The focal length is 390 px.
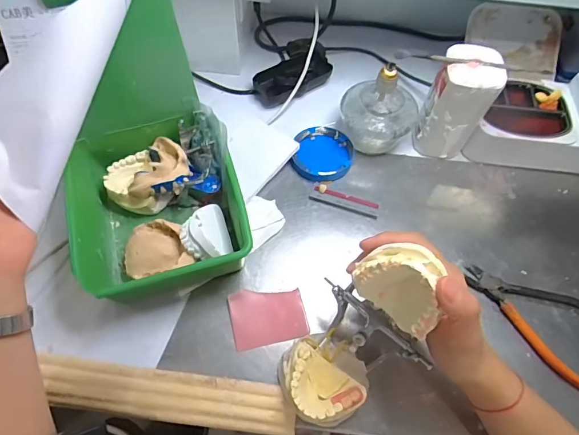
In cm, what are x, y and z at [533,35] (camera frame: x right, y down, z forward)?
(32.3, -24.1, 52.0)

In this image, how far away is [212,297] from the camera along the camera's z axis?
407mm

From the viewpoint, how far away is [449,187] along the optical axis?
0.48 meters

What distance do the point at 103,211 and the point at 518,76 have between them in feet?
1.80

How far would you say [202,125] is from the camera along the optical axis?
432 mm

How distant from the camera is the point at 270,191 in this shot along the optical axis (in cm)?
46.7

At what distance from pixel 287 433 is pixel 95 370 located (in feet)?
0.61

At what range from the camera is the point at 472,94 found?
410 mm

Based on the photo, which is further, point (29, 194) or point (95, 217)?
point (95, 217)

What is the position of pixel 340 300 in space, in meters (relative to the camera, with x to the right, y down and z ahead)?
(0.046, 0.074, 0.353)

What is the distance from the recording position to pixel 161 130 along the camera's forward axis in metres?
0.44

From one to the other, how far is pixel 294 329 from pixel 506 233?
26.6 centimetres

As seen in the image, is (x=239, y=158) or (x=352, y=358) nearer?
(x=352, y=358)

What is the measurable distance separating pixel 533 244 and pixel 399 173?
167 mm

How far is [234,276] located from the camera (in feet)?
1.37

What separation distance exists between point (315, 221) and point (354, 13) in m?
0.38

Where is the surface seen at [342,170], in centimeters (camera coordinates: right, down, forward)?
(6.5, -5.8, 48.5)

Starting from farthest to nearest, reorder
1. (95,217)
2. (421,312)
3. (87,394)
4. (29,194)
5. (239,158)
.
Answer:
(239,158)
(95,217)
(87,394)
(29,194)
(421,312)

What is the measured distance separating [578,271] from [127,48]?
1.720 ft

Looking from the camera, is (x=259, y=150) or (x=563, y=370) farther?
(x=259, y=150)

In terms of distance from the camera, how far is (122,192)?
1.372ft

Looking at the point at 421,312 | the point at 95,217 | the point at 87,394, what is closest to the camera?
the point at 421,312

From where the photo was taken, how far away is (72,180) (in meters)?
0.40
